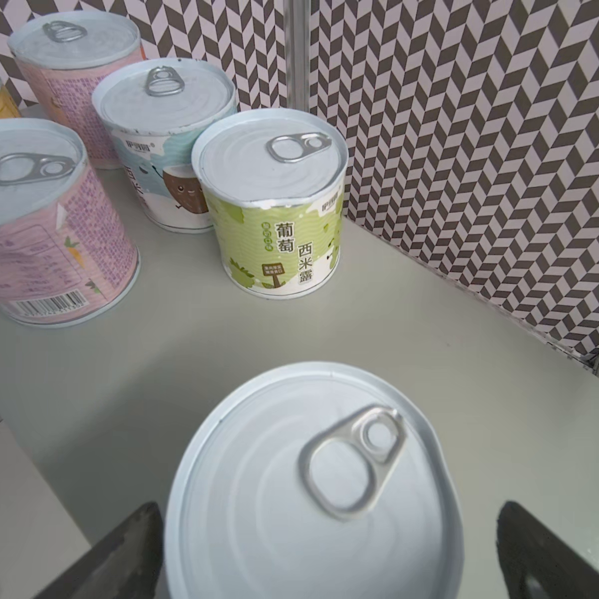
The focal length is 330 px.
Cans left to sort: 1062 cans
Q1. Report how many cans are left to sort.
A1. 1062 cans

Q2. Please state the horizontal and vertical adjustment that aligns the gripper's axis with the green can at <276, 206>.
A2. Just 1.9 centimetres to the left and 6.6 centimetres up.

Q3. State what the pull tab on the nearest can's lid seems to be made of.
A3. metal

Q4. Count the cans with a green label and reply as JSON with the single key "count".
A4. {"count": 1}

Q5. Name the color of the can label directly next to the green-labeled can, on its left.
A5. light blue and white

